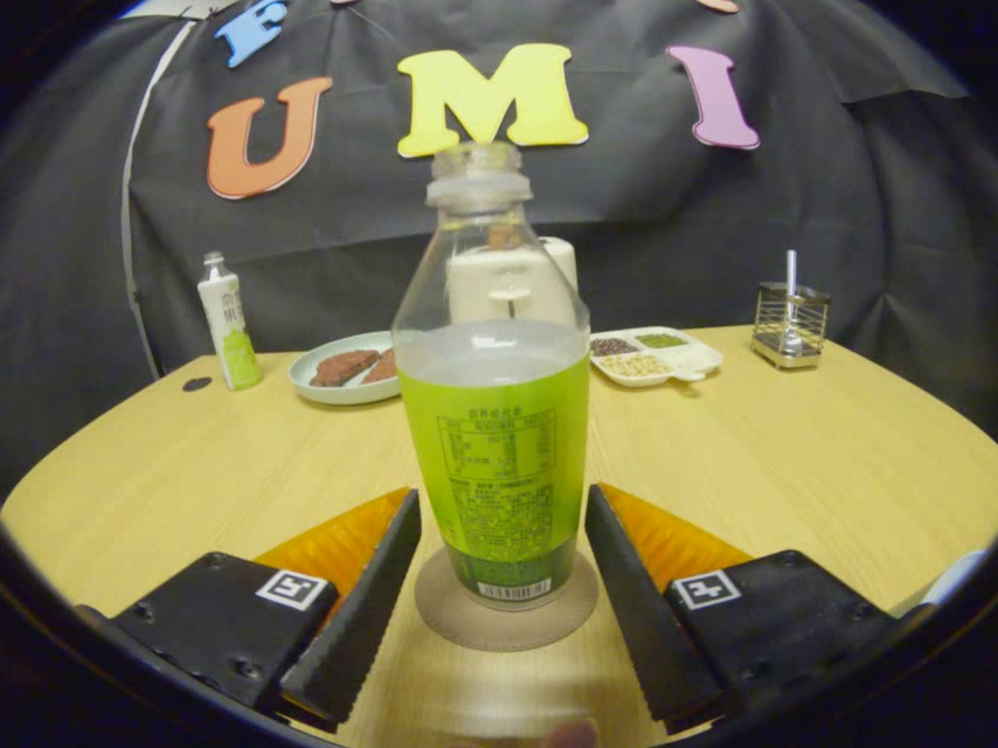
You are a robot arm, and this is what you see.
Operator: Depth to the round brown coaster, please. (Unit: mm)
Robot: Roughly 121 millimeters.
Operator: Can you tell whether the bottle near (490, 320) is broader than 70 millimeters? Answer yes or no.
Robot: No.
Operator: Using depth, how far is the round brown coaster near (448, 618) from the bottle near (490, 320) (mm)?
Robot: Roughly 150 millimeters.
